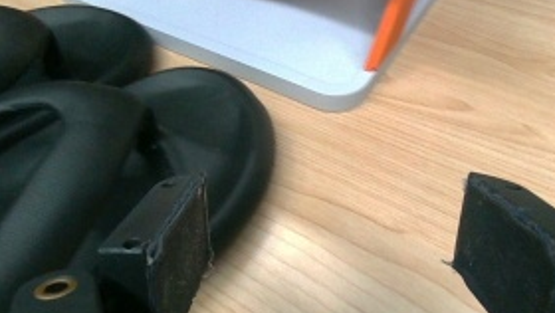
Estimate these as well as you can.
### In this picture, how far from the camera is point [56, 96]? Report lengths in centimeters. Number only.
17.4

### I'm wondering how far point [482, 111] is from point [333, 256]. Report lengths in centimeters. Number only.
12.6

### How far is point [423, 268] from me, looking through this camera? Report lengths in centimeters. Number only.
18.3

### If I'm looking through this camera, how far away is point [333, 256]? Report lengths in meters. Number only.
0.188

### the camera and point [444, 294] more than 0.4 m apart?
No

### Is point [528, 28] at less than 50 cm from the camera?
Yes

